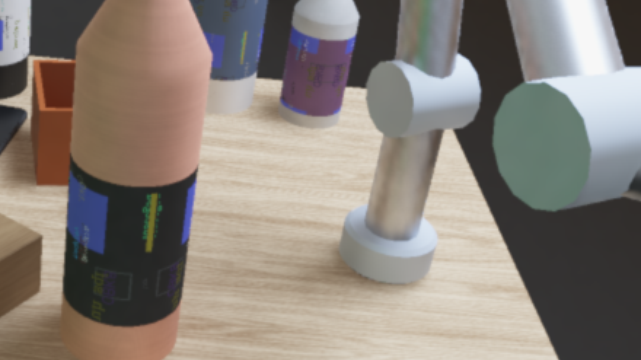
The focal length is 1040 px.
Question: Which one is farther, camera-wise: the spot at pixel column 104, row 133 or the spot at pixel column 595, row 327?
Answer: the spot at pixel column 595, row 327

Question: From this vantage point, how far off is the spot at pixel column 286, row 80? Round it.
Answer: 44in

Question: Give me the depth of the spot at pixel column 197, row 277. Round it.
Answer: 34in

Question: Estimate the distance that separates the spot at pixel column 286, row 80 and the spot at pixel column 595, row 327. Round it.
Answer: 55in

